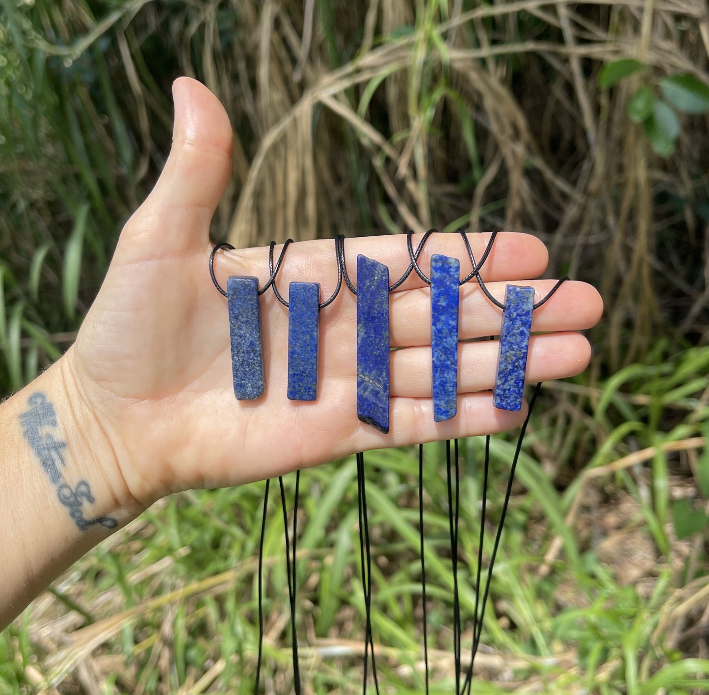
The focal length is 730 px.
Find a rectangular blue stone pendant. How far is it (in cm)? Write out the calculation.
Location: (372, 342)
Edges: (369, 258), (374, 426)
Size in pixels = √((374 - 369)² + (426 - 258)²) = 168 px
Real size ≈ 5.7 cm
Distance from the camera = focal length × real size / size in pixels = 730 × 5.7 / 168 = 24.8 cm
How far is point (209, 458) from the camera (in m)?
0.26
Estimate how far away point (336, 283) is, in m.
0.26
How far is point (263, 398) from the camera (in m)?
0.26
